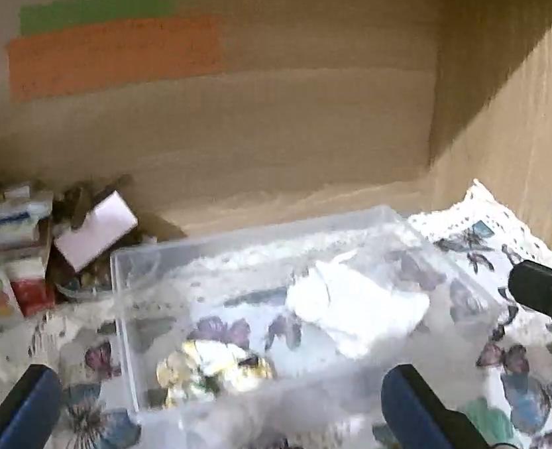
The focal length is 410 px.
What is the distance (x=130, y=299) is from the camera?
1.079 ft

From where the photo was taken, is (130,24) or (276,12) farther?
(276,12)

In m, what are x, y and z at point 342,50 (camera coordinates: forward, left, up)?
(0.449, -0.083, 0.206)

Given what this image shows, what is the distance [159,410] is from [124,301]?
0.340 feet

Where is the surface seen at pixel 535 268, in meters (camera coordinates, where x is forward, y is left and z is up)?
(0.136, -0.103, -0.015)

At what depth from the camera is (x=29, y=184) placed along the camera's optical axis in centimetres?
32.9

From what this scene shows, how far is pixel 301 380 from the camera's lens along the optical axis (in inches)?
8.17

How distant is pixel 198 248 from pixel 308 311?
0.337 ft

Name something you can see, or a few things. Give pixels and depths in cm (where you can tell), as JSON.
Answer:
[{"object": "white soft pouch", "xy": [355, 308], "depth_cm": 30.2}, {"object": "clear plastic box", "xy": [156, 265]}, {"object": "gold floral scrunchie", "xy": [216, 368], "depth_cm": 27.8}]

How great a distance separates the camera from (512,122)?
43.0cm

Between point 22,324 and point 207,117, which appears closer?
point 22,324

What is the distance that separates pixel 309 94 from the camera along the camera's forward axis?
455mm

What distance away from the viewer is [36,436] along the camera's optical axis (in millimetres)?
77

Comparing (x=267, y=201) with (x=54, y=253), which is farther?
(x=267, y=201)

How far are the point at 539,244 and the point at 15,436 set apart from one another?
0.515 meters

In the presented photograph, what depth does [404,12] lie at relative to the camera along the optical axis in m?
0.461

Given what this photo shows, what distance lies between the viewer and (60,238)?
1.035 feet

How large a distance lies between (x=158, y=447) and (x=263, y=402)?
2.80 inches
